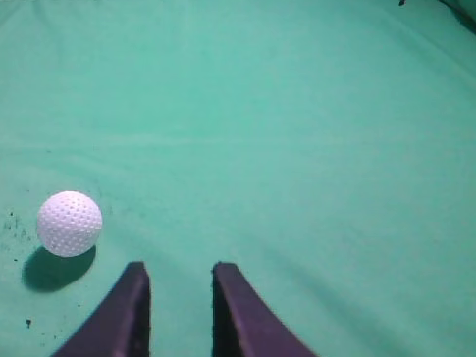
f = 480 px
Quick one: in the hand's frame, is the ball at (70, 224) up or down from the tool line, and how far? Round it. Down 7 centimeters
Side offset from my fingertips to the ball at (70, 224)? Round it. Left 6 centimeters
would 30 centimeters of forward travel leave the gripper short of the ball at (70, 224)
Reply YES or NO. NO
